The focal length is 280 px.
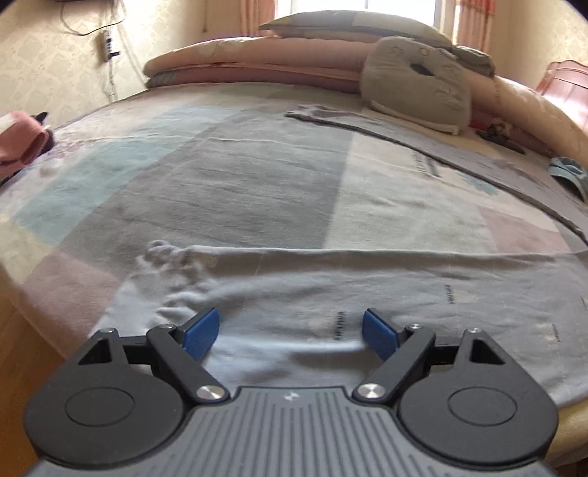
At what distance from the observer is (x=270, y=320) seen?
156 millimetres

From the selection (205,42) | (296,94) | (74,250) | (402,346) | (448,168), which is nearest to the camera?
(402,346)

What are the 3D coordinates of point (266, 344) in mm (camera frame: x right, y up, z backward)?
(-13, -52, -143)

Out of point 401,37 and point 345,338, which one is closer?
point 345,338

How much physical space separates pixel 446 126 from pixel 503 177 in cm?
21.8

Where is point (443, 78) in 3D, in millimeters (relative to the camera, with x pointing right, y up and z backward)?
(396, 443, -534)

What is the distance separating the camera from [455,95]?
515mm

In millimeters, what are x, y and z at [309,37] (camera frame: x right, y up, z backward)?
(64, 740, -752)

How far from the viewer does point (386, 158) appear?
1.140ft

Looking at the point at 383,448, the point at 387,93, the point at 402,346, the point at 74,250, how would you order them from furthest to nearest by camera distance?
the point at 387,93, the point at 74,250, the point at 402,346, the point at 383,448

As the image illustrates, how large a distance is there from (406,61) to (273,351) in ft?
2.551

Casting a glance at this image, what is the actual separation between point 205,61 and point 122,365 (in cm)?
108.3

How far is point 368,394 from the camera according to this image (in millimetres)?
61

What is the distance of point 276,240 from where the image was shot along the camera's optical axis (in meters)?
0.209

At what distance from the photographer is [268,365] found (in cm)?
13.4

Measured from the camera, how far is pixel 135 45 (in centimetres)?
119.6

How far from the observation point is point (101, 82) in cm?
108.1

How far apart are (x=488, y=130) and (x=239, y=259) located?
811 millimetres

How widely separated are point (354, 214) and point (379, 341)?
0.136 metres

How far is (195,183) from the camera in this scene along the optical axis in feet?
0.891

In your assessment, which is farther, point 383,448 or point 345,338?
point 345,338

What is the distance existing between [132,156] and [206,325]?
0.330 metres

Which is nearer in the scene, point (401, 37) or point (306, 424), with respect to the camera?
point (306, 424)
